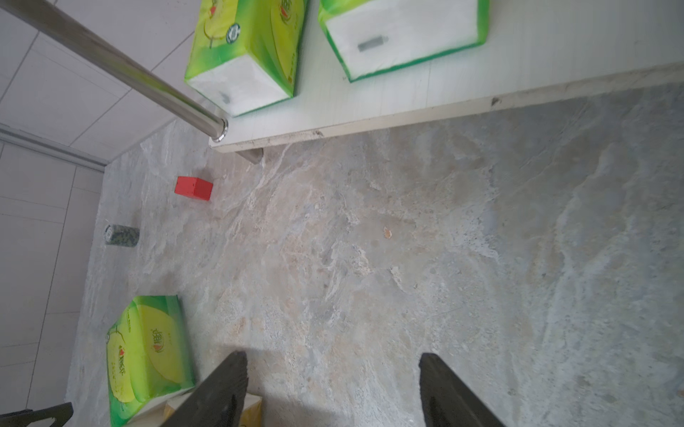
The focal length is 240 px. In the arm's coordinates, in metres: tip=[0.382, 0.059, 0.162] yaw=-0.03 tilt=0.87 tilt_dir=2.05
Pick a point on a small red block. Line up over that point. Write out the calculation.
Small red block: pixel (193, 187)
Going straight down, the gripper lands at: (412, 326)
Offset right in the picture: about -0.324 m
Offset up in the picture: about 0.179 m
Picture right, in the arm's axes = (cos(yaw), sin(yaw)) = (cos(-0.03), sin(-0.03)) = (1.000, -0.030)
Picture up, in the arm's axes = (-sin(yaw), cos(yaw)) = (0.030, 1.000)
Move = offset right * picture right + offset up * picture up = -0.324 * (1.000, -0.030) + 0.179 * (0.030, 1.000) = (-0.319, 0.189) m
Target = tip + move = (0.382, 0.059) + (-0.319, 0.189) = (0.063, 0.248) m
Distance to move = sqrt((-0.319)^2 + 0.189^2) = 0.371 m
Lined up before the move (within 0.02 m)? 0.371 >= 0.02, so no
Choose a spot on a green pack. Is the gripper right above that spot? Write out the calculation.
Green pack: pixel (241, 70)
Going straight down, the gripper lands at: (412, 326)
Offset right in the picture: about -0.108 m
Offset up in the picture: about 0.206 m
Picture right, in the arm's axes = (cos(yaw), sin(yaw)) = (cos(-0.03), sin(-0.03)) = (1.000, -0.030)
Picture up, in the arm's axes = (-sin(yaw), cos(yaw)) = (0.030, 1.000)
Move = offset right * picture right + offset up * picture up = -0.108 * (1.000, -0.030) + 0.206 * (0.030, 1.000) = (-0.102, 0.209) m
Target = tip + move = (0.382, 0.059) + (-0.102, 0.209) = (0.280, 0.268) m
Distance to move = sqrt((-0.102)^2 + 0.209^2) = 0.233 m
Lined up (within 0.02 m)? 0.233 >= 0.02, so no
